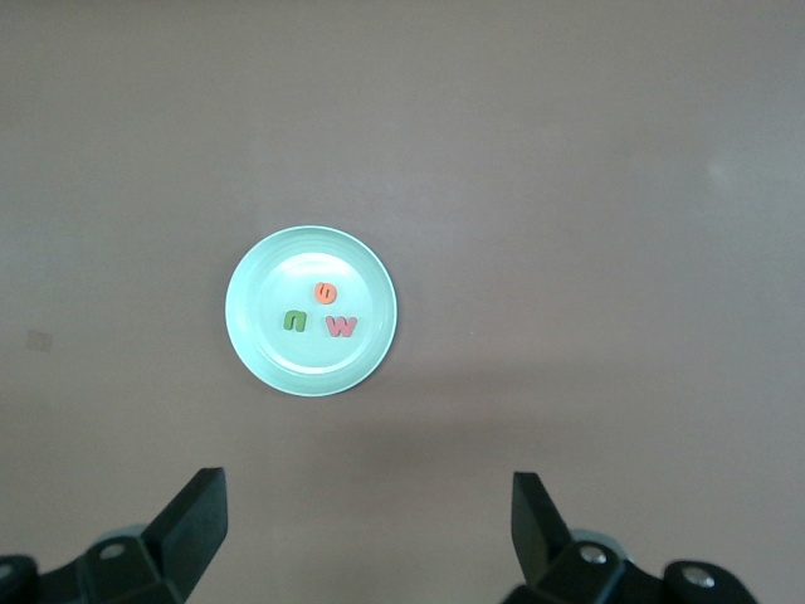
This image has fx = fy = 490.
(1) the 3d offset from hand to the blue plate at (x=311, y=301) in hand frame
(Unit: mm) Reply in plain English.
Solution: You'd move 98 millimeters to the left, 14 millimeters up and 425 millimeters forward.
